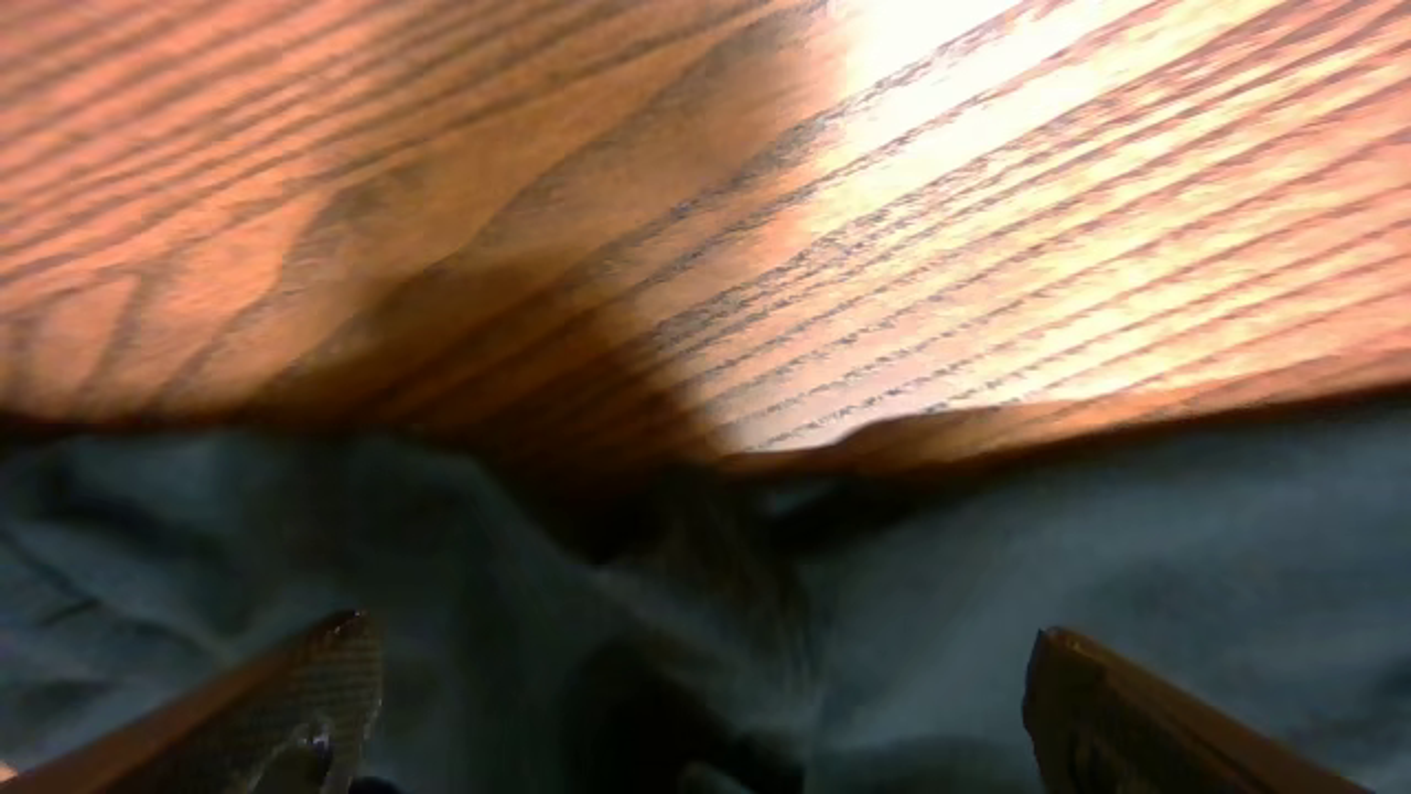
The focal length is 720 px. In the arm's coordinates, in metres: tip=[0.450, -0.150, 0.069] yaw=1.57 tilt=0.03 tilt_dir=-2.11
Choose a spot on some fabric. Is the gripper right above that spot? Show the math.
Fabric: pixel (777, 649)
Spot straight below the gripper: (713, 413)
Gap right in the image ≈ 0.015 m
Gap up in the image ≈ -0.051 m
Image right, in the arm's axes = (cos(yaw), sin(yaw)) = (cos(1.57), sin(1.57)) = (0.001, 1.000)
Image up, in the arm's axes = (-sin(yaw), cos(yaw)) = (-1.000, 0.001)
Move = gap right · image right + gap up · image up = 0.015 · (0.001, 1.000) + (-0.051) · (-1.000, 0.001) = (0.051, 0.015) m
New position = tip + move = (0.450, -0.150) + (0.051, 0.015) = (0.501, -0.135) m
Distance to move = √(0.051² + 0.015²) = 0.053 m
Lined up (within 0.02 m)? 0.053 ≥ 0.02, so no
